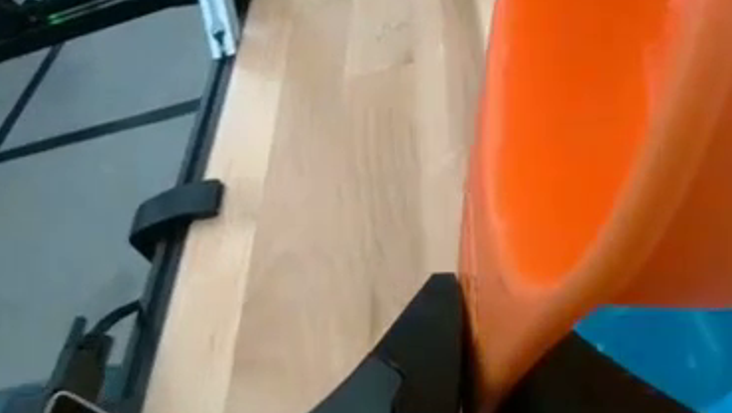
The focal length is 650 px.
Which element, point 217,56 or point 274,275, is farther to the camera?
point 217,56

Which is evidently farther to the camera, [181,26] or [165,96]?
[181,26]

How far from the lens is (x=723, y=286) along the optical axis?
2.84 inches

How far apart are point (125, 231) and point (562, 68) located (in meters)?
1.73

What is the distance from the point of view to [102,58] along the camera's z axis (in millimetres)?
2445

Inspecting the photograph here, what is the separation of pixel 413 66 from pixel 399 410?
0.35 m

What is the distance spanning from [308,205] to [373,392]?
0.947 feet

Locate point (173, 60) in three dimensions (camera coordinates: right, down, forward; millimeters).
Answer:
(-665, -506, 2240)

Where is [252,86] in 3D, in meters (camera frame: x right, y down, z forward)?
(-0.078, -0.083, 0.447)

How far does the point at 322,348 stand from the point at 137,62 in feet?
7.45

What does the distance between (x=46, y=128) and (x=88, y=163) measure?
37.5 centimetres

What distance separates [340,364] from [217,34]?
30.7 centimetres

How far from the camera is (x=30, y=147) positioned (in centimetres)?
219.6

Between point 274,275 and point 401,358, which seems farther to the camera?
point 274,275

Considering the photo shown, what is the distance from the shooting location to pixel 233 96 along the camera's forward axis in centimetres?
44.9

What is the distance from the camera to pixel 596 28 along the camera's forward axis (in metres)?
0.13

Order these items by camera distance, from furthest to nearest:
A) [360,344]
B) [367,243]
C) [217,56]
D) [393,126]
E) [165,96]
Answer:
[165,96] > [217,56] > [393,126] > [367,243] > [360,344]

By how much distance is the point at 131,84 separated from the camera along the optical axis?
7.347 feet

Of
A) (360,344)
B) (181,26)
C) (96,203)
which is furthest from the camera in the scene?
(181,26)

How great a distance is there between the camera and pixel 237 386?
293mm

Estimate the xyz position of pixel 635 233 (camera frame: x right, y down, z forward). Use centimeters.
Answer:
(2.6, 0.3, 6.1)

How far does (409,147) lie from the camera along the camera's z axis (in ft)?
1.16

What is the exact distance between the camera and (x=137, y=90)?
7.191 ft
